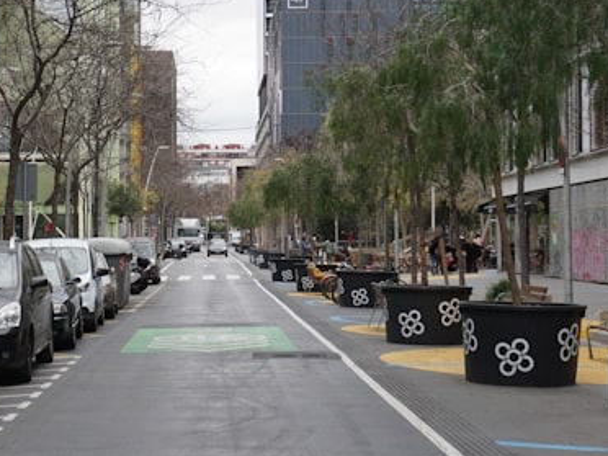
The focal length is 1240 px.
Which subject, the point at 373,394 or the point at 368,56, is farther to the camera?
the point at 368,56

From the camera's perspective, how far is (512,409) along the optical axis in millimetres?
12710

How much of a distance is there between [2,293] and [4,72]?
41.2 metres

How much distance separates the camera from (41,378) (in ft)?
50.5

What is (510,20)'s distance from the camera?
12.9 metres

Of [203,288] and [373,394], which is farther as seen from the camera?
[203,288]

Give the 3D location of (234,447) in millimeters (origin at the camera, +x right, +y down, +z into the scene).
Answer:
(-561, 1757, 9950)

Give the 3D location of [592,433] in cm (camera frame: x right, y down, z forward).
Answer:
(247, 179, 1120)

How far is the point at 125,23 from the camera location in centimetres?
3511

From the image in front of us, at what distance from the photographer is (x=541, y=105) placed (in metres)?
15.3

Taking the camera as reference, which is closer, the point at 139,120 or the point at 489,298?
the point at 489,298

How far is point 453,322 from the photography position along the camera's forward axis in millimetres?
20519

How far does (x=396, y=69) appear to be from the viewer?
20.5 metres

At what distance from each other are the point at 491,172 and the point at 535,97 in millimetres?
3956

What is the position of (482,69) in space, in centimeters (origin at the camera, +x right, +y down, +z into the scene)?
(219, -198, 1590)

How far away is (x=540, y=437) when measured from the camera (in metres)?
10.9

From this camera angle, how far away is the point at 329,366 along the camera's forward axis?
16.6 m

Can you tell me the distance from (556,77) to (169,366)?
21.7 feet

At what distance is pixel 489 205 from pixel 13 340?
4353 centimetres

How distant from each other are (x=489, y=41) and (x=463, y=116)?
150 inches

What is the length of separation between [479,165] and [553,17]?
24.1ft

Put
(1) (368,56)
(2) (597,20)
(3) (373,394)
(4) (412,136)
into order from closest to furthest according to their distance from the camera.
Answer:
(2) (597,20)
(3) (373,394)
(4) (412,136)
(1) (368,56)

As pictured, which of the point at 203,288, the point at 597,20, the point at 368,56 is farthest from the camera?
the point at 203,288
